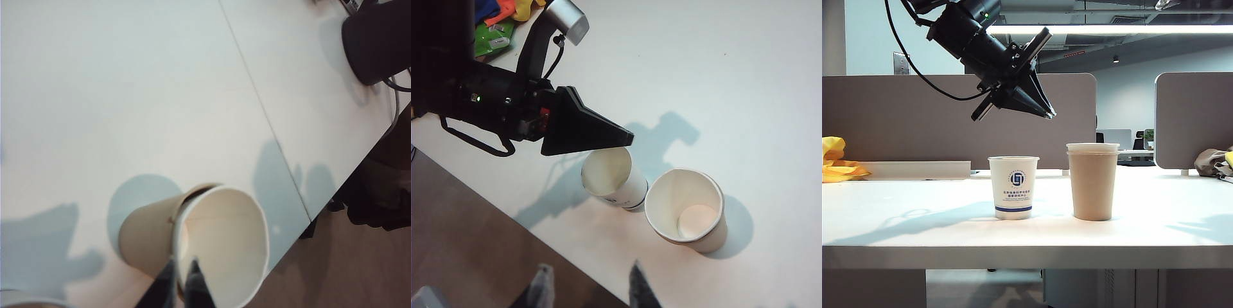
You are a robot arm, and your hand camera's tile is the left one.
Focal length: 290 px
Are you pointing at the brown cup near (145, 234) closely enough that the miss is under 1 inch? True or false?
false
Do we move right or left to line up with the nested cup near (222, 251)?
right
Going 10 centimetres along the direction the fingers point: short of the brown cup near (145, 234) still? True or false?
false
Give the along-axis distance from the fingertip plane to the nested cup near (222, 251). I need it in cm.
about 8.9 centimetres
